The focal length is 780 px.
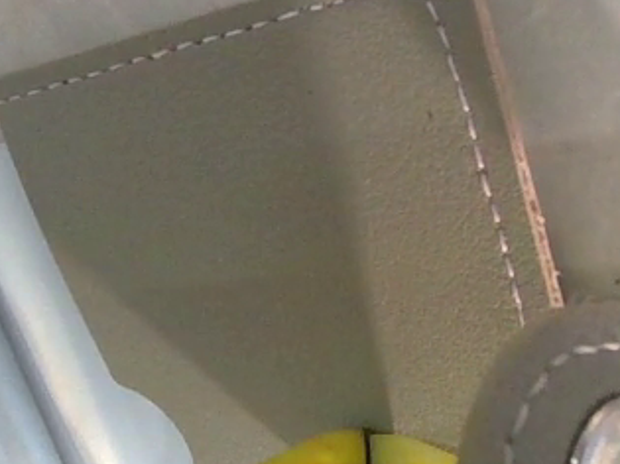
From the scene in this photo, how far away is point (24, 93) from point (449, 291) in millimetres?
57

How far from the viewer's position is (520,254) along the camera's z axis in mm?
78

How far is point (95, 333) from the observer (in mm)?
105

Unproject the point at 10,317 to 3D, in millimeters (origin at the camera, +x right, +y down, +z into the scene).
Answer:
(-41, 12, 109)

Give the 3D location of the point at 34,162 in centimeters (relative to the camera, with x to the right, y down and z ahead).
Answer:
(-3.5, -0.9, 9.9)

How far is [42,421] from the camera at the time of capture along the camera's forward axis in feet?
0.372

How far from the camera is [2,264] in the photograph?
10.6cm

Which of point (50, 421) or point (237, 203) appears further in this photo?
point (50, 421)

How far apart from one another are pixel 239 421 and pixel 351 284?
0.088ft

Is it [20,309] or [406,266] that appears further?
[20,309]

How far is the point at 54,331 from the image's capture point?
10.7 centimetres

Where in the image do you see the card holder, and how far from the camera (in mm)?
(268, 205), 87 mm

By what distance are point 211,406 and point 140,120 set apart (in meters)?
0.037

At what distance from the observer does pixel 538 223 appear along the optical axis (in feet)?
0.252

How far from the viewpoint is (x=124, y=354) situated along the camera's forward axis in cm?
10.4

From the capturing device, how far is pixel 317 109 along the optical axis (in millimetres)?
82

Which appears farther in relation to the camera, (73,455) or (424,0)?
(73,455)

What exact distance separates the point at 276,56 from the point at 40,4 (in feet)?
0.104
